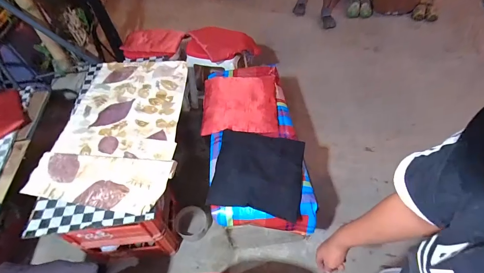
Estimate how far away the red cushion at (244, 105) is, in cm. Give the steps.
Endpoints: (202, 105), (276, 105)
True size ≈ 34.8 cm
Size in pixels = 276 - 202 = 74 px
Focal length ≈ 280 px
Depth = focal length · true size / size in pixels = 280 · 34.8 / 74 = 131.7 cm
